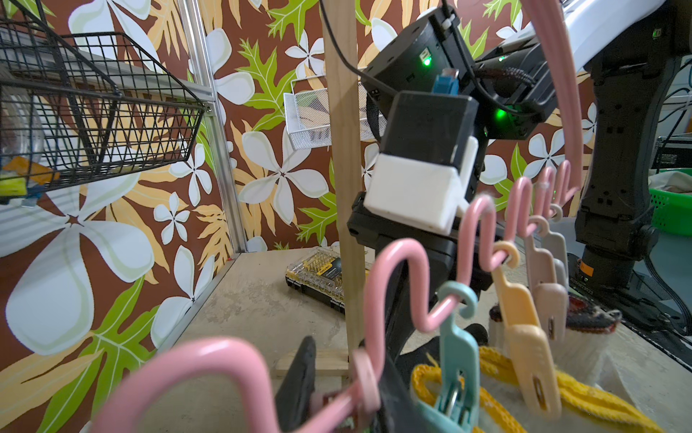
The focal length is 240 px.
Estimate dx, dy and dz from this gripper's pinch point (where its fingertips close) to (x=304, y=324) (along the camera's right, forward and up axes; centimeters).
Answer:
(-6.7, 31.5, -12.7)

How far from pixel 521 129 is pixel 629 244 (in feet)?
1.188

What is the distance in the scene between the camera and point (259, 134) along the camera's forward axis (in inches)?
25.43

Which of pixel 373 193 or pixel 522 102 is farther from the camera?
pixel 522 102

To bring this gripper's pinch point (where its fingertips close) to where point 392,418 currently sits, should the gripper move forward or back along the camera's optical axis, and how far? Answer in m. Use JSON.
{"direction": "back", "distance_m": 0.037}

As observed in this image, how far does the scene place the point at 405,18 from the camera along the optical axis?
56.3cm

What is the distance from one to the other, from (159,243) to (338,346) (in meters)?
0.355

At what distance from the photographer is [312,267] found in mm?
499

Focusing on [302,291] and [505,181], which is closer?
[302,291]

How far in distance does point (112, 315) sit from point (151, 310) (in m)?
0.070

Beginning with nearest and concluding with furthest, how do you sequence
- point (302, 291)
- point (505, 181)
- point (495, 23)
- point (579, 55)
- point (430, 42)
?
point (430, 42) → point (579, 55) → point (302, 291) → point (495, 23) → point (505, 181)

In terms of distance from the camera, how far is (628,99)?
315mm

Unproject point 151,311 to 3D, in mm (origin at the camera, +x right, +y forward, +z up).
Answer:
(-320, 402, -154)

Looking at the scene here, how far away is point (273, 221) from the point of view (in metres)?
0.726

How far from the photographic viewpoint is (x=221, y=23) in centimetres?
56.7

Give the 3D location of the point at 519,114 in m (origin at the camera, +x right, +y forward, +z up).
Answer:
(0.135, 0.185, 0.070)

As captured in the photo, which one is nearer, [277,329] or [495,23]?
[277,329]

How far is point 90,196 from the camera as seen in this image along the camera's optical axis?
31.6cm

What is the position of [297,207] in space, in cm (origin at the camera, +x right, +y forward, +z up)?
(-13.6, 71.3, 1.4)

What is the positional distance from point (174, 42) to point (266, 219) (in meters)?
0.435

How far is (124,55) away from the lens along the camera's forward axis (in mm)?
375

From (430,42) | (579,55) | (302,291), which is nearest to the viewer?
(430,42)

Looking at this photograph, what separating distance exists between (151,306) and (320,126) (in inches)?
19.67

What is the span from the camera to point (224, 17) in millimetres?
563

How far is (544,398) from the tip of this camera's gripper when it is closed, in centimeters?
8.8

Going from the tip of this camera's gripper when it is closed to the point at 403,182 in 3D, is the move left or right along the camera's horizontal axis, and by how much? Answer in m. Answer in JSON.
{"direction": "right", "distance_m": 0.022}

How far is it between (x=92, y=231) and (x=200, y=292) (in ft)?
0.869
